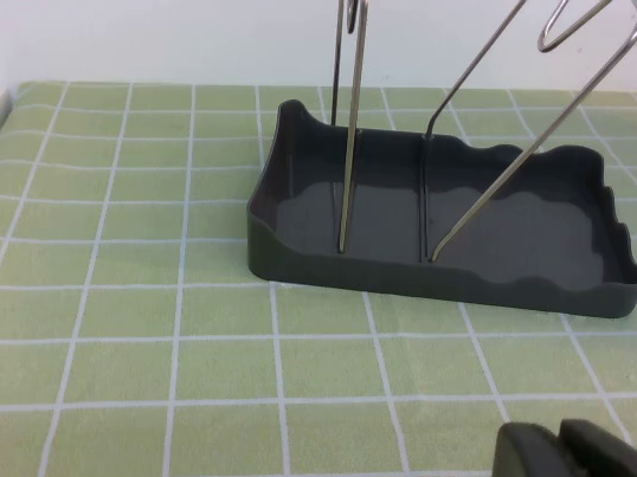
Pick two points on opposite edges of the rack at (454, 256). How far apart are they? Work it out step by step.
Actual size ≈ 21.8 cm
Edge pixels: (269, 158), (600, 158)
Size in pixels = 600 − 269 = 331 px
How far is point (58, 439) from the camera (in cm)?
30.9
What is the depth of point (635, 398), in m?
0.333
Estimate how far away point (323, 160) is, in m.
0.495
